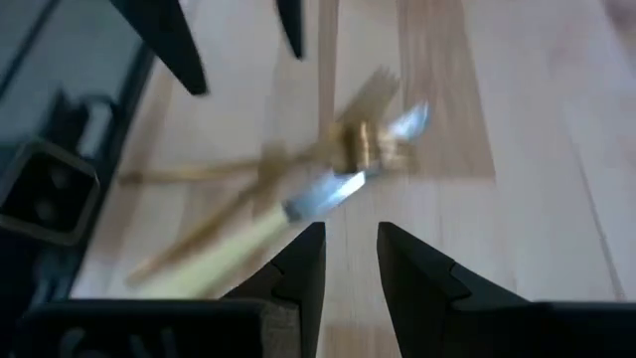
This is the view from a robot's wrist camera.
(1) Find which of the point at column 272, row 245 and the point at column 171, row 45 lies farther from the camera.
Solution: the point at column 272, row 245
(2) Let me know the depth of the point at column 519, row 29.
Solution: roughly 8.4 inches
(3) Estimate the real-world distance between the point at column 98, row 243 and the point at column 272, row 245.
Solution: roughly 4.2 inches
(4) How far is the point at column 309, row 291 from me, looking through this camera?
Solution: roughly 2.7 inches
